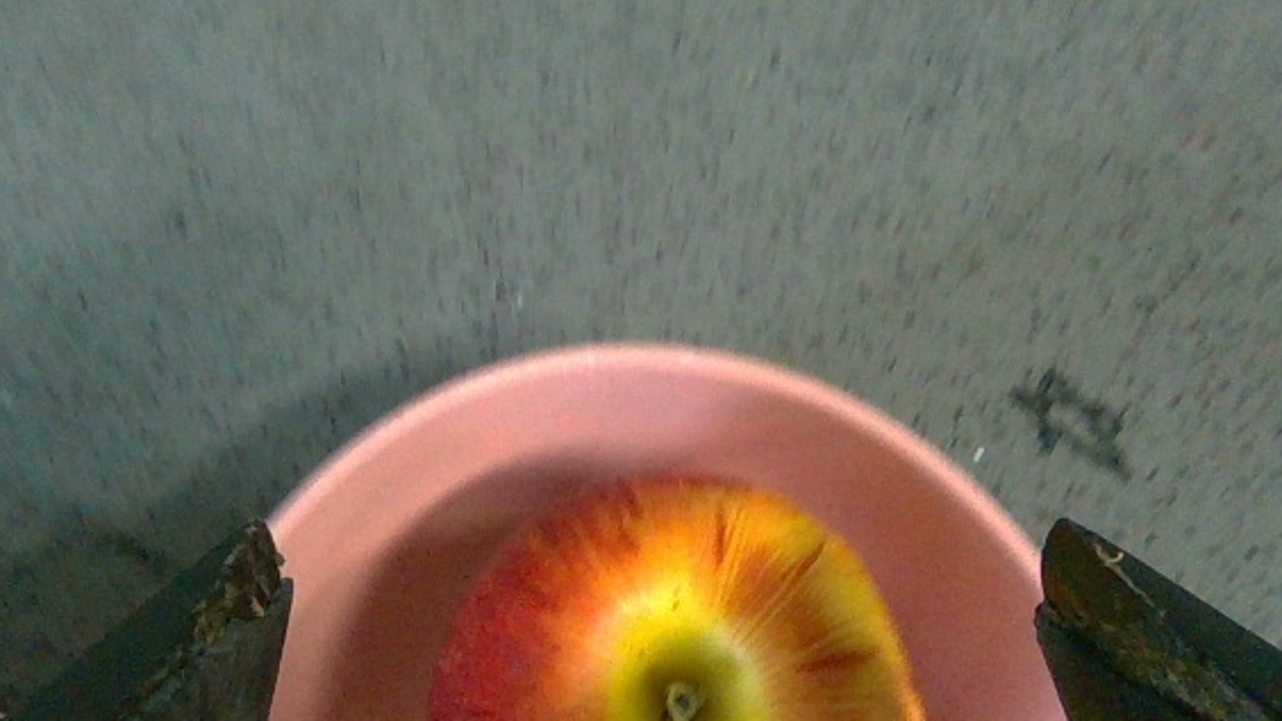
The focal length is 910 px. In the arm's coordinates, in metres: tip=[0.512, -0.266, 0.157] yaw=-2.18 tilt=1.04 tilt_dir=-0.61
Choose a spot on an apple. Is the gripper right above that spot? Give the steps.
Apple: pixel (678, 692)
Going straight down, the gripper lands at: (626, 581)
Offset right in the picture ≈ 0.006 m
Offset up in the picture ≈ -0.014 m
Picture right, in the arm's axes = (cos(yaw), sin(yaw)) = (cos(-2.18), sin(-2.18)) = (-0.572, -0.820)
Picture up, in the arm's axes = (-sin(yaw), cos(yaw)) = (0.820, -0.572)
Move = offset right · picture right + offset up · picture up = 0.006 · (-0.572, -0.820) + (-0.014) · (0.820, -0.572) = (-0.015, 0.003) m
Target = tip + move = (0.512, -0.266) + (-0.015, 0.003) = (0.497, -0.263) m
Distance to move = √((-0.015)² + 0.003²) = 0.015 m
Lined up (within 0.02 m)? 0.015 < 0.02, so yes
